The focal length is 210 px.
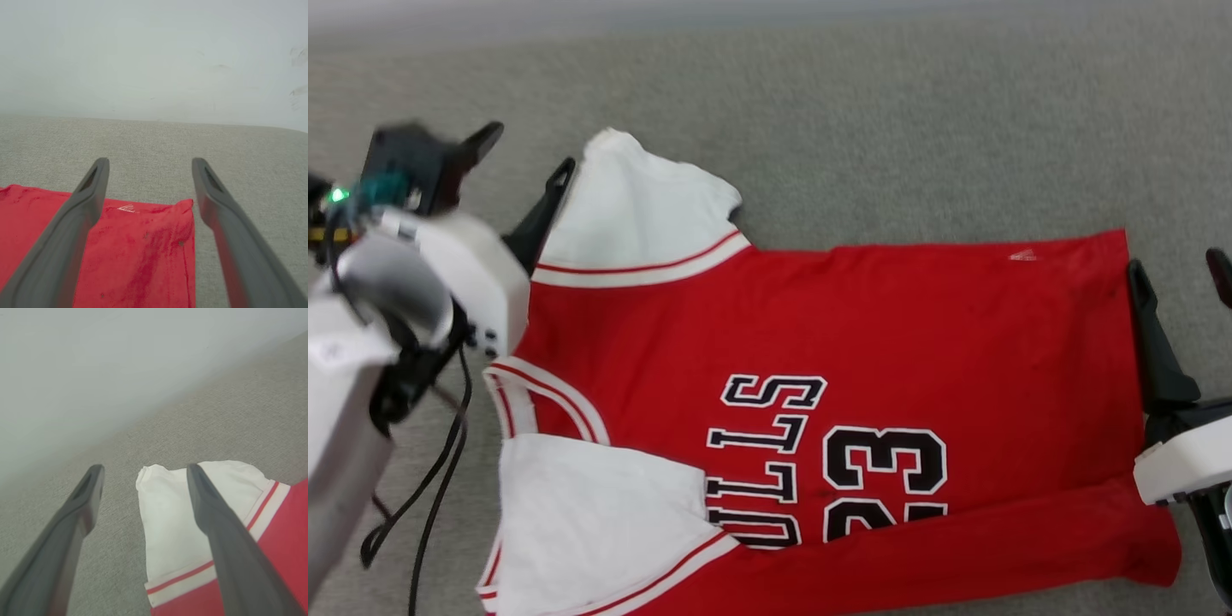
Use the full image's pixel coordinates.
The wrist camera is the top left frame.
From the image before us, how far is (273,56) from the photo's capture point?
0.478m

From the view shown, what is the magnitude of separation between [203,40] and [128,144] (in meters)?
0.305

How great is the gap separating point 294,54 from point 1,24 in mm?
676

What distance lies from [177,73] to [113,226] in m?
0.417

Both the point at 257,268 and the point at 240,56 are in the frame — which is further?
the point at 240,56

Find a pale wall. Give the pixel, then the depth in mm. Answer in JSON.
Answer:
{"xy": [132, 56], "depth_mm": 491}

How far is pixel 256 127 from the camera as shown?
431mm

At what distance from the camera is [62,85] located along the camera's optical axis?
54.2cm

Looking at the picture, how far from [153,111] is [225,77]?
0.204m

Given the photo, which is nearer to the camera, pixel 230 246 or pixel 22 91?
pixel 230 246

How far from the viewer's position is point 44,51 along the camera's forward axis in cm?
48.8

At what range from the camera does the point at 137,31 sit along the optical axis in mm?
457

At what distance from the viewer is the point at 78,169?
0.296m

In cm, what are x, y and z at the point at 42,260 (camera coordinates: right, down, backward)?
(-3.2, 3.1, -5.8)

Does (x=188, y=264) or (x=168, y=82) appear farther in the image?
(x=168, y=82)

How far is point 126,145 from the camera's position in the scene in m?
0.346

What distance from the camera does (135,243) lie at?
207 mm

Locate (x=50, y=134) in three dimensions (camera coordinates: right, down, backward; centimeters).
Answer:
(-18.7, -3.5, -36.9)
